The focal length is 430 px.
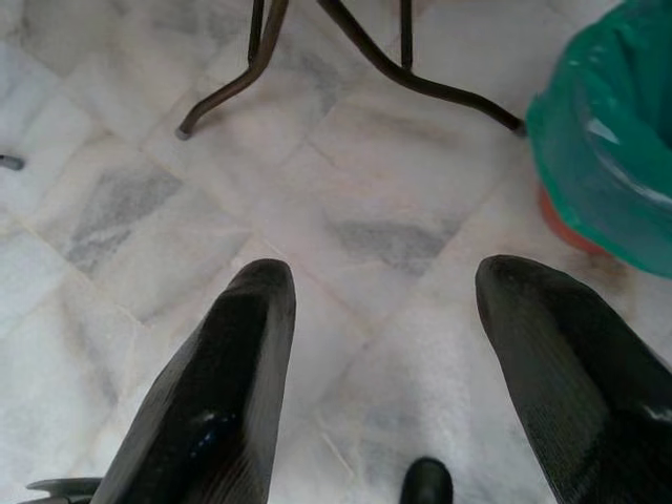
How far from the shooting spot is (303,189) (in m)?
0.750

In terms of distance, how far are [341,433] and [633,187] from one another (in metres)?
0.489

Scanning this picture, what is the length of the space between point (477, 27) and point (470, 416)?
0.718m

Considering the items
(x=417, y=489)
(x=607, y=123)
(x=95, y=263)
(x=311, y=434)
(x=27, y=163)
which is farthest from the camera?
(x=27, y=163)

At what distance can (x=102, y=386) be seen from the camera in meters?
0.721

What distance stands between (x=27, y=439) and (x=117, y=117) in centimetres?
61.6

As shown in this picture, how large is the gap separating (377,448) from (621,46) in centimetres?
57.8

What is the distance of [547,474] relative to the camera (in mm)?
72

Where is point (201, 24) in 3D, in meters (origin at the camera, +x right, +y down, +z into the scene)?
(-0.283, -0.480, 0.889)

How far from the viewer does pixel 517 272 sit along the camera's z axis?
0.084 m

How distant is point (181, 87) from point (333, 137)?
0.346 m

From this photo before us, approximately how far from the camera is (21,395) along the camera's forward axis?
74.6 cm

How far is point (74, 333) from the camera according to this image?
2.486ft

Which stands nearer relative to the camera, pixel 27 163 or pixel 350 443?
pixel 350 443

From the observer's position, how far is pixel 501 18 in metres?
0.836

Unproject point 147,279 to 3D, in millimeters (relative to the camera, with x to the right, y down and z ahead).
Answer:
(-335, 50, 757)

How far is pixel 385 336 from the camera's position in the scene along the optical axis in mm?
659

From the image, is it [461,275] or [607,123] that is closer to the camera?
[607,123]

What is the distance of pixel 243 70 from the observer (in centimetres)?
84.8

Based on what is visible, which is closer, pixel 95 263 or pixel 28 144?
pixel 95 263

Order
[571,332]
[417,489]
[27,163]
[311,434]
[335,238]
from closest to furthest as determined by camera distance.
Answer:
[571,332] → [417,489] → [311,434] → [335,238] → [27,163]

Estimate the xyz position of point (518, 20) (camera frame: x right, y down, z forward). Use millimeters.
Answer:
(362, -459, 833)

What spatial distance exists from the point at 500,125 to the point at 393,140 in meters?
0.186
